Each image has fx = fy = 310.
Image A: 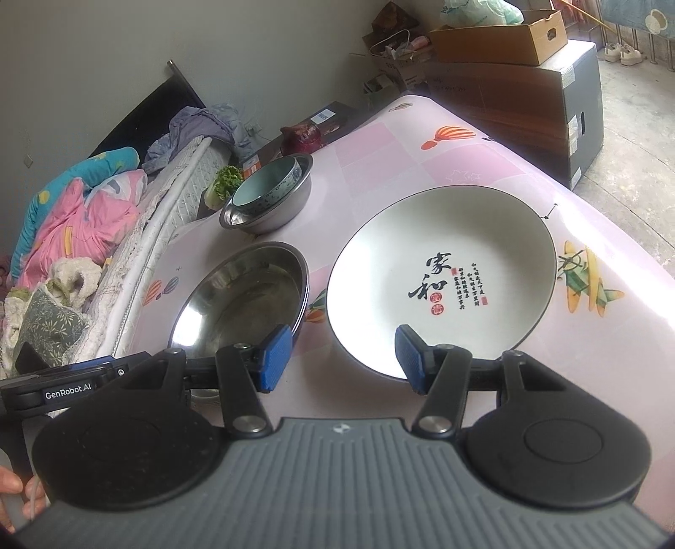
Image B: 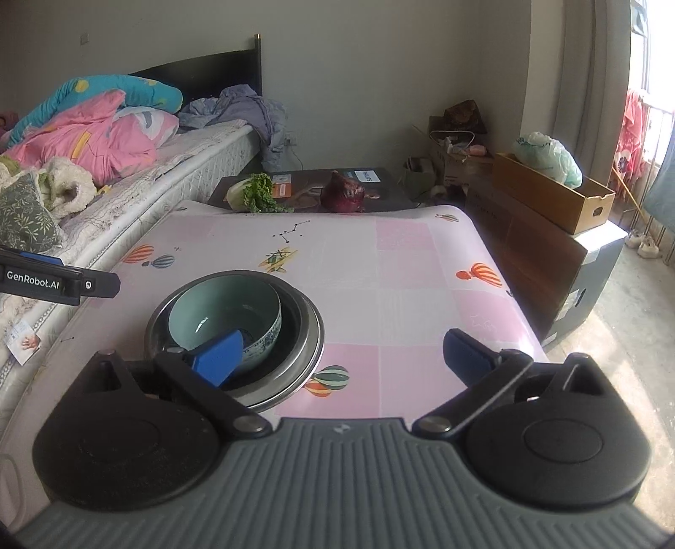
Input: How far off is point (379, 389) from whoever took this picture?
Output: Roughly 29.7 centimeters
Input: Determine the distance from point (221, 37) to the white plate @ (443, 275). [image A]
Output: Roughly 193.6 centimeters
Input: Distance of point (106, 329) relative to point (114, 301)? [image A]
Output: Roughly 7.7 centimeters
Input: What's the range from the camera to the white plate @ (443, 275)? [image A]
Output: Roughly 25.3 centimeters
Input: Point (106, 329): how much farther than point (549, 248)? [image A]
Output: Roughly 31.6 centimeters
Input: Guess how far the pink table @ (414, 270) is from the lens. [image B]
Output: Roughly 46.5 centimeters
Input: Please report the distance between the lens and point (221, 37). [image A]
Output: Roughly 143.5 centimeters
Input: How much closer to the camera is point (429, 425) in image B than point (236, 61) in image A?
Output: 149.9 centimeters
